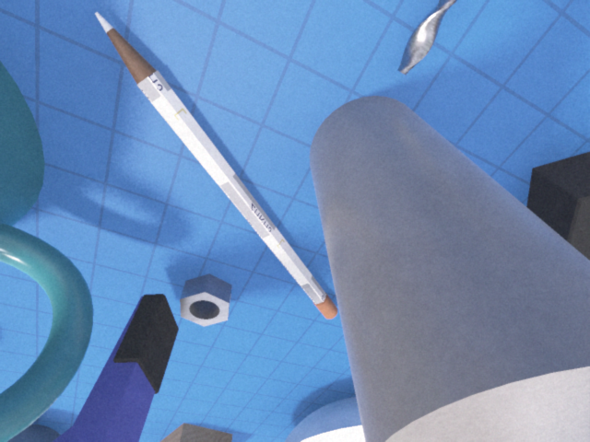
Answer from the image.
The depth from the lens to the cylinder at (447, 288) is 34 millimeters.
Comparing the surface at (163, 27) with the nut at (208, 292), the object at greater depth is the nut at (208, 292).
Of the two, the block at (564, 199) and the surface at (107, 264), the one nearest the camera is the block at (564, 199).
